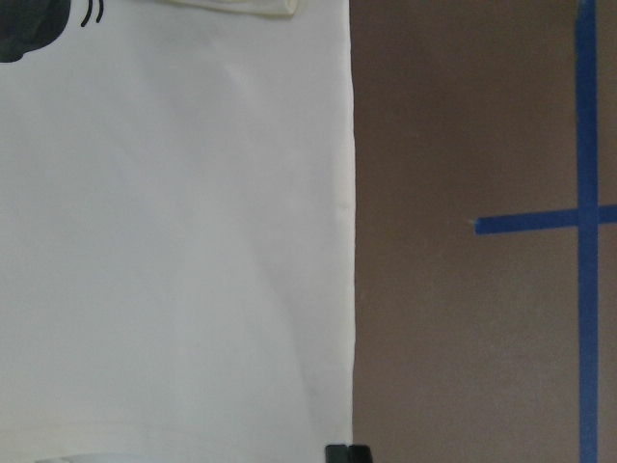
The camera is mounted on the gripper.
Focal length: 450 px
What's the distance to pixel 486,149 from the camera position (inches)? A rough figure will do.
10 inches
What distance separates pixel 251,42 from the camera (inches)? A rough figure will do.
10 inches
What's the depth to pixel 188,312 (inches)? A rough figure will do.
12 inches
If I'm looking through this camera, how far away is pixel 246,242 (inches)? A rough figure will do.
11 inches
